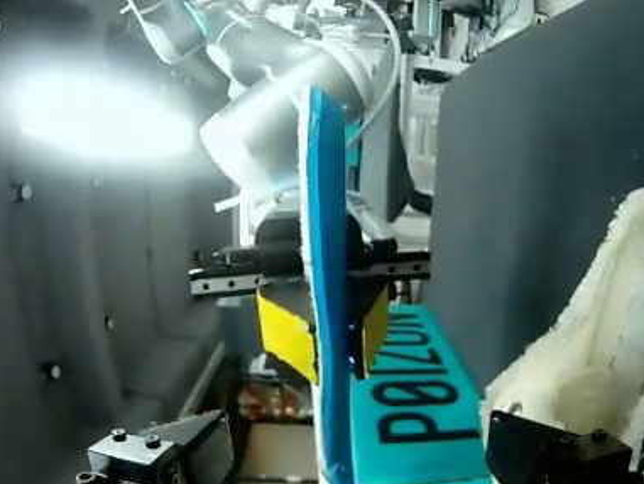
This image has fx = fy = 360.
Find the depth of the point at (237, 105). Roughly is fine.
It's 13 in away.
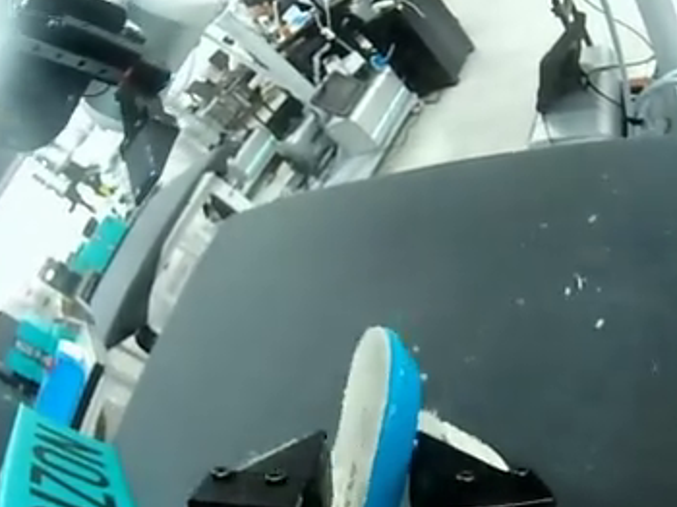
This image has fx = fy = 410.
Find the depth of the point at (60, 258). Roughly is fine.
It's 158 in away.
